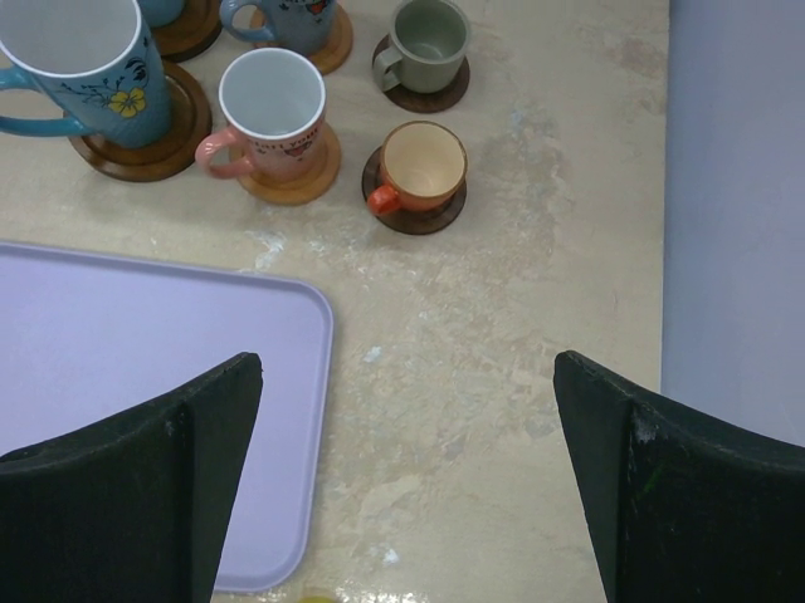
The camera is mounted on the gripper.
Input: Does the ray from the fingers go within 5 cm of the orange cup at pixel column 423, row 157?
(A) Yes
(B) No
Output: B
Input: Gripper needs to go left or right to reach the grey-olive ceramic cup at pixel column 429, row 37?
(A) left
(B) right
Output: B
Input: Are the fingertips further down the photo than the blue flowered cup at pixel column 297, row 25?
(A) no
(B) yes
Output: B
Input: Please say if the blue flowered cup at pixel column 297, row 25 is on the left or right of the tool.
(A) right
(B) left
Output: B
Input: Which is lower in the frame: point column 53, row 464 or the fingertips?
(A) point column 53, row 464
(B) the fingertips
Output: A
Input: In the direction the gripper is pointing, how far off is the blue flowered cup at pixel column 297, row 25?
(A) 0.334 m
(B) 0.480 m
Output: A
